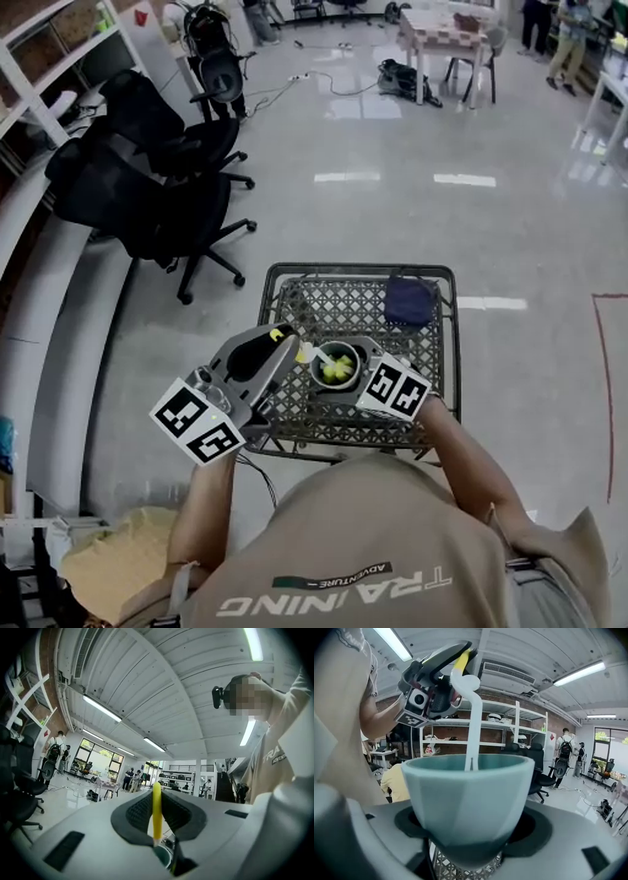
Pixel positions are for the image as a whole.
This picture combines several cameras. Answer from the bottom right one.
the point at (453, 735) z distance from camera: 2.2 m
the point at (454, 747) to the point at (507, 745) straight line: 1.4 m
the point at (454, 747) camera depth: 2.2 m
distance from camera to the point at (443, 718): 1.5 m
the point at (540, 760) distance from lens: 1.5 m
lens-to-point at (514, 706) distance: 1.5 m
